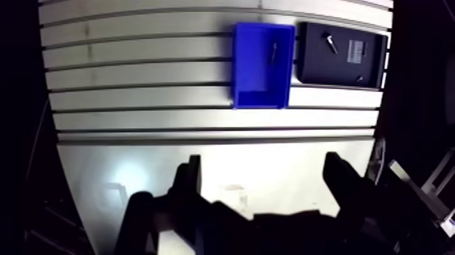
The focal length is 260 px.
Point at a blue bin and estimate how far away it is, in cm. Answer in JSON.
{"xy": [252, 75], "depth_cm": 51.3}
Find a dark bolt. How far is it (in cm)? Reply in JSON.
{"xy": [273, 51], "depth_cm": 48.9}
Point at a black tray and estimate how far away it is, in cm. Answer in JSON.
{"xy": [342, 68], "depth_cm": 51.0}
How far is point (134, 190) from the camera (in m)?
0.603
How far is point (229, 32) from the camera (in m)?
0.484
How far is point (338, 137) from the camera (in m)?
0.587
